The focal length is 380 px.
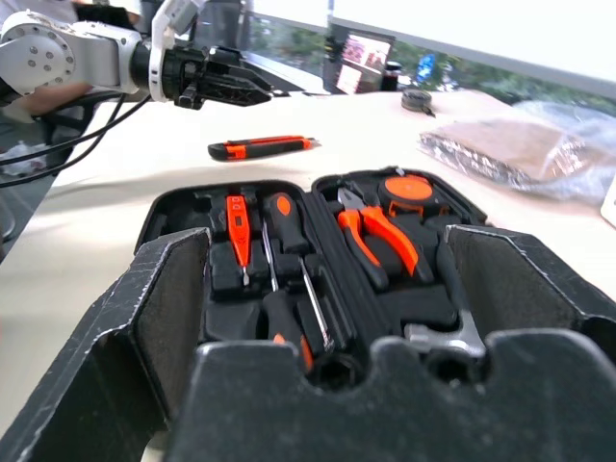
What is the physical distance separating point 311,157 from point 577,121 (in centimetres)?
36.5

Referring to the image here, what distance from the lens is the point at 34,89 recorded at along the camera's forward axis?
33.9 cm

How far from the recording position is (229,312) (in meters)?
0.25

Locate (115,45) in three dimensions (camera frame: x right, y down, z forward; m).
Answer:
(-0.169, -0.166, 0.342)

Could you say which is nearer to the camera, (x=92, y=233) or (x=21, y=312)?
(x=21, y=312)

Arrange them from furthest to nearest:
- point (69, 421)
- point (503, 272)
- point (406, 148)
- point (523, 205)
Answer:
point (406, 148)
point (523, 205)
point (503, 272)
point (69, 421)

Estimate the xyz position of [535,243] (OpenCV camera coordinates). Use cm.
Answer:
(4.4, 0.3, 7.2)

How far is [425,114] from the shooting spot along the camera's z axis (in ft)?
2.40

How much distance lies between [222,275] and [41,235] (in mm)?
196

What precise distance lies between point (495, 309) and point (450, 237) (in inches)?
1.09

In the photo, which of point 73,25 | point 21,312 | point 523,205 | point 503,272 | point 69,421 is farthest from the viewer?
point 523,205

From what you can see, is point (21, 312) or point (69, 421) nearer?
point (69, 421)

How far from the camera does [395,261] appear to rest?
0.978 ft

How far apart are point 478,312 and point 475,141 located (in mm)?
496

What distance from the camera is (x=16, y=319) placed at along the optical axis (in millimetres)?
268

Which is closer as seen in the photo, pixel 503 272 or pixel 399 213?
pixel 503 272

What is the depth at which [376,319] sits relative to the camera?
9.56 inches

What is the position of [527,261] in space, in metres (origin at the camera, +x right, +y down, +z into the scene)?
(0.040, 0.006, 0.067)

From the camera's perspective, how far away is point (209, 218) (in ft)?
1.17

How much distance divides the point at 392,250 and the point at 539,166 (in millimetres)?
266

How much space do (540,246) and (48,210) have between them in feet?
1.42

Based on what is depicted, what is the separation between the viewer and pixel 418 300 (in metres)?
0.26

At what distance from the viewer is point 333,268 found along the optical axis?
28.2 cm
